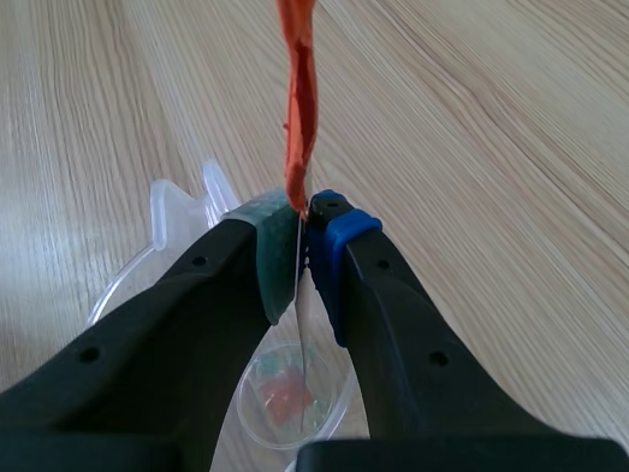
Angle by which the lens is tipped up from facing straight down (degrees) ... 30 deg
